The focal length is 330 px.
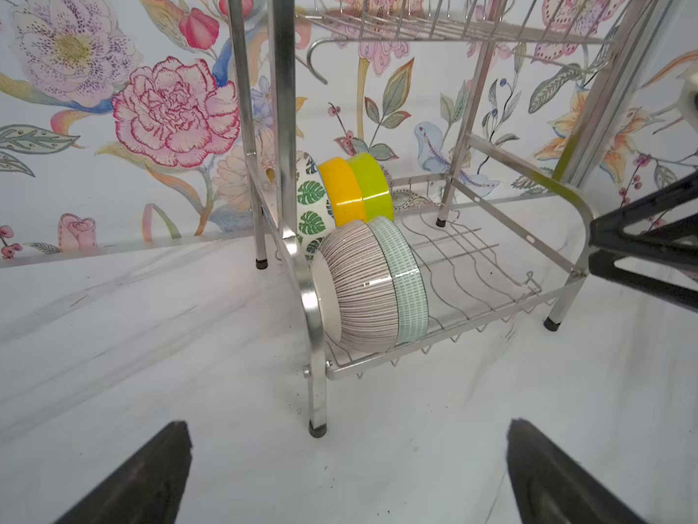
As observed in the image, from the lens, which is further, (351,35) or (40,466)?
(351,35)

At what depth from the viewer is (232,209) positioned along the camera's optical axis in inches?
20.95

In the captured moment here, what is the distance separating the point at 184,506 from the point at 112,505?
9.33 inches

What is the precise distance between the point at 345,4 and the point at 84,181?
1.360ft

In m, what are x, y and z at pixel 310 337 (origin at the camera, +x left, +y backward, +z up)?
(0.026, -0.224, -0.047)

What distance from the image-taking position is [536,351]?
38.3cm

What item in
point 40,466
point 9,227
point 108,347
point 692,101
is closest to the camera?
point 692,101

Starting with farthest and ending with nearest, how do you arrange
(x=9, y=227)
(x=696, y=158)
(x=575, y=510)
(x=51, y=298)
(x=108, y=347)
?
(x=696, y=158) > (x=9, y=227) > (x=51, y=298) > (x=108, y=347) > (x=575, y=510)

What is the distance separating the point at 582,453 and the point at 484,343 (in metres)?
0.125

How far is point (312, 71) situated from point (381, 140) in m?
0.156

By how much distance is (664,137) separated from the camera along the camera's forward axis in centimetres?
57.2

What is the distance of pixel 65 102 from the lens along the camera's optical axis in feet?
1.286

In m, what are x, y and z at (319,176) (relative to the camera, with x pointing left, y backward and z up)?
(0.029, -0.322, 0.079)

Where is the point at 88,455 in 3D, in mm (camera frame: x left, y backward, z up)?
(212, -272, -147)

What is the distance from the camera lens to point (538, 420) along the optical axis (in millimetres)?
321

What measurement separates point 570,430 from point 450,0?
0.525 metres

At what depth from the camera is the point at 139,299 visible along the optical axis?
398mm

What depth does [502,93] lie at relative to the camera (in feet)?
1.902

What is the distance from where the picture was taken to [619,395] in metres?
0.348

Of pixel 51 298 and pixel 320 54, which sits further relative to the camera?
pixel 320 54

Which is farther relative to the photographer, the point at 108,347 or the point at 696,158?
the point at 696,158

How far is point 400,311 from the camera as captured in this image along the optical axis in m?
0.260

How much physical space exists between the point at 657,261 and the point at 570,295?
0.742 feet
